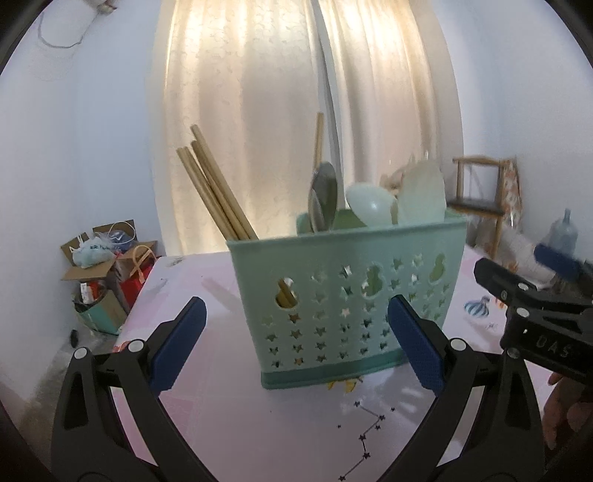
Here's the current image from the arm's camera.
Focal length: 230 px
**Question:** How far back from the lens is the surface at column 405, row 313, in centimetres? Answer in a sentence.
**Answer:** The surface at column 405, row 313 lies at roughly 9.0 centimetres from the camera.

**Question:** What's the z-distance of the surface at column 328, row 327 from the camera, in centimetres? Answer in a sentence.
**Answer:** From the lens, the surface at column 328, row 327 is about 14.2 centimetres away.

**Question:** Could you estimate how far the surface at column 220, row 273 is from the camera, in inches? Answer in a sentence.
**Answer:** The surface at column 220, row 273 is at a depth of 16.3 inches.

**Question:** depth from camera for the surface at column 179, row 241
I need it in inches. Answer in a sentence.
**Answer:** The surface at column 179, row 241 sits 51.3 inches from the camera.

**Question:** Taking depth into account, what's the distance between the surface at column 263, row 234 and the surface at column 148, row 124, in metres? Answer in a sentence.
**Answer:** Measured point to point, the surface at column 263, row 234 and the surface at column 148, row 124 are 0.955 metres apart.

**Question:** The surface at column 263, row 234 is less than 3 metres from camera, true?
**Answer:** yep

